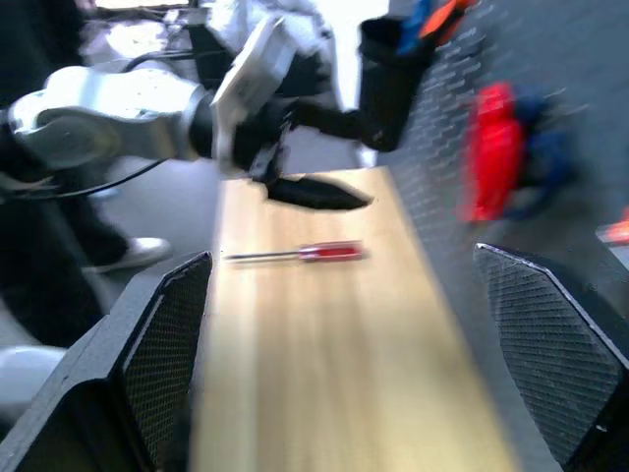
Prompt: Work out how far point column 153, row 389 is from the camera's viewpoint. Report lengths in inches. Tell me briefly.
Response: The camera is 2.7 in from point column 153, row 389.

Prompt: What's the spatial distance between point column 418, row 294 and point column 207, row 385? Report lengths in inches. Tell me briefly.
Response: The distance is about 10.5 in.

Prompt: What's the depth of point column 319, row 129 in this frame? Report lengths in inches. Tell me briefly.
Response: Depth: 13.1 in.

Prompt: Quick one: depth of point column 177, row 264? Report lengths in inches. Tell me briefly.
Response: Looks like 3.4 in.

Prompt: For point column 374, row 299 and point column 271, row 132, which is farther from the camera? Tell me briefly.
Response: point column 374, row 299

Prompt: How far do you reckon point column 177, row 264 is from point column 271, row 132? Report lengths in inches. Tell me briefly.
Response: roughly 8.8 in

